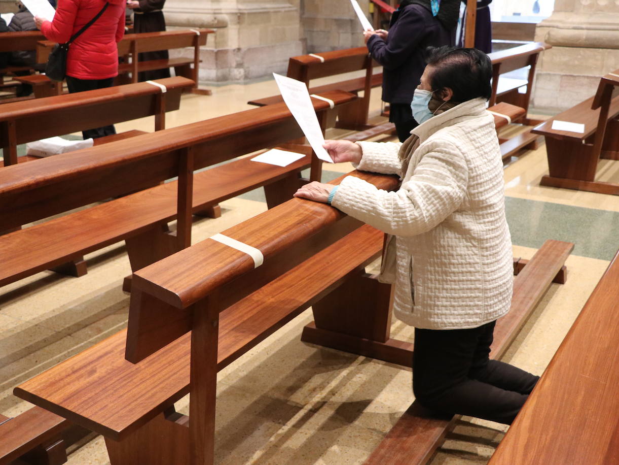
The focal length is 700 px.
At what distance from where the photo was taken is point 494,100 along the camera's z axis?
6617 millimetres

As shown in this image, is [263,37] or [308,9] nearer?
[263,37]

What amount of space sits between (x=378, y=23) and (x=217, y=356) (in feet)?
38.6

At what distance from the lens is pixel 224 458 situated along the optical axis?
2.18 metres

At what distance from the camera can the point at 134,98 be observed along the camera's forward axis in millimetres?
3776

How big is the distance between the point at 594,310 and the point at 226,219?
3.00 m

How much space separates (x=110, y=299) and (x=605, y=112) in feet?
12.5

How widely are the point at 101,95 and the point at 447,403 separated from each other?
7.85ft

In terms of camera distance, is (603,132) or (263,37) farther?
(263,37)

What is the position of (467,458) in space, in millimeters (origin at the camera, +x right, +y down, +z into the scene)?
(502, 718, 2220)

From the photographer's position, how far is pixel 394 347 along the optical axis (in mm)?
2778

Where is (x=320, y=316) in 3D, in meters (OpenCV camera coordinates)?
(0.05, 0.35, 2.91)

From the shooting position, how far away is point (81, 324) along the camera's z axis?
301cm

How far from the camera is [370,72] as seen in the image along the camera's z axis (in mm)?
6948

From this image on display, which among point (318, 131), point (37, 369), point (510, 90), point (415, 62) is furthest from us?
point (510, 90)

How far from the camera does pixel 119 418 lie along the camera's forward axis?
1.70 m

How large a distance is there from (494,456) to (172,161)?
1.92m

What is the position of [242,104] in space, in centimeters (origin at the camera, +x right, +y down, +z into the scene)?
(-77, -145, 796)

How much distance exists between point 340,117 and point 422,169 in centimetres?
546

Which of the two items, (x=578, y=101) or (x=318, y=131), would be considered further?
(x=578, y=101)

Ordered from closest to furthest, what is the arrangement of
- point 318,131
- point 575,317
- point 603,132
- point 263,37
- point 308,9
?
point 318,131 < point 575,317 < point 603,132 < point 263,37 < point 308,9

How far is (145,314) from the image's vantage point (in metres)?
1.47

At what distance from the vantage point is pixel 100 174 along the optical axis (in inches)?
95.7
